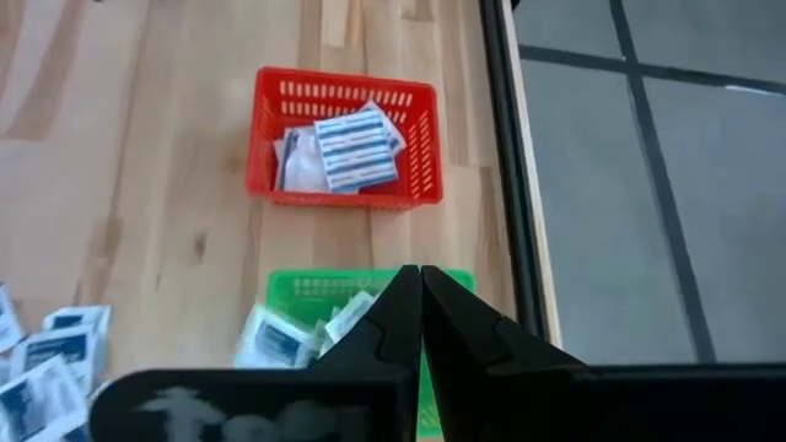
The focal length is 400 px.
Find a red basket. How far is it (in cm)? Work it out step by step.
Position in the image: (301, 97)
Endpoints: (251, 133), (438, 148)
Span in pixels = √((438 - 251)² + (148 - 133)²) = 188 px
Actual span ≈ 15.1 cm
Distance = focal length × actual span / span in pixels = 400 × 15.1 / 188 = 32.1 cm
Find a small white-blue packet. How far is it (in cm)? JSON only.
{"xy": [42, 399], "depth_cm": 27.2}
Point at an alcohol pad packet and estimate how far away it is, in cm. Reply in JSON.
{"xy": [69, 343], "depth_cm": 28.8}
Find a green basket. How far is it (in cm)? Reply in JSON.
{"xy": [307, 292], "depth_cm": 31.6}
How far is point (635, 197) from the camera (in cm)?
146.7
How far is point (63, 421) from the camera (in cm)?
27.0
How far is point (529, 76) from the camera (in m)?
1.54
